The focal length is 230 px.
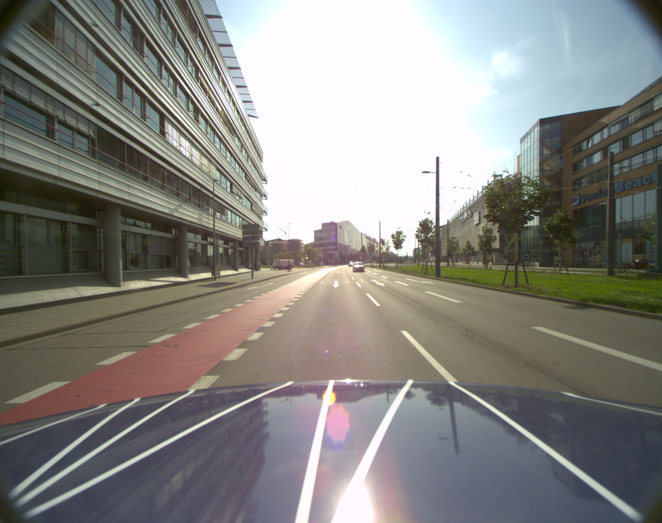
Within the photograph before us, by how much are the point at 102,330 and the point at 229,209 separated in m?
20.3

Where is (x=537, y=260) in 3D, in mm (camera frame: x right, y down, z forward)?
(41440, -828, 46969)

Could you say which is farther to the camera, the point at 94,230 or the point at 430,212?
the point at 430,212

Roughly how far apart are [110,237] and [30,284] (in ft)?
11.1

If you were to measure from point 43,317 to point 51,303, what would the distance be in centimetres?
127

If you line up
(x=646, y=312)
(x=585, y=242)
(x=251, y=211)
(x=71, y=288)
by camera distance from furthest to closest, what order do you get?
(x=585, y=242) > (x=251, y=211) > (x=71, y=288) > (x=646, y=312)

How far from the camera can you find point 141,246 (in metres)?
14.0

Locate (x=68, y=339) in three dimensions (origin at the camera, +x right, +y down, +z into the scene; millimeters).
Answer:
(-6487, 1838, 5722)

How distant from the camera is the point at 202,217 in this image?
734 inches

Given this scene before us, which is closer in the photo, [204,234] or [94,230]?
[94,230]

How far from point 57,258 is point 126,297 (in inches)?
112

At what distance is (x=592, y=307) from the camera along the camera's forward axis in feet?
22.0

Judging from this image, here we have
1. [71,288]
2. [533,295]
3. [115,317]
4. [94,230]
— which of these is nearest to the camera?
[115,317]

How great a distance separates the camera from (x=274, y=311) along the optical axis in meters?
8.31

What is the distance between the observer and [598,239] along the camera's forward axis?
37.7m

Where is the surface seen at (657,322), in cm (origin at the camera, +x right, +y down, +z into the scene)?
(717, 129, 513)

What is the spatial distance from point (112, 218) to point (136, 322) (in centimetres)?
689

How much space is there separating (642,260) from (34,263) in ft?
187

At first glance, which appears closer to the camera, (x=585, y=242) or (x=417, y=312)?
(x=417, y=312)

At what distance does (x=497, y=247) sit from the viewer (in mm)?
52111

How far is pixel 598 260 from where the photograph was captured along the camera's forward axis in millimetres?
37528

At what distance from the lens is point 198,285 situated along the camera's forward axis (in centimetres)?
1700

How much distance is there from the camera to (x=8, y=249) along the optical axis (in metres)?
7.80
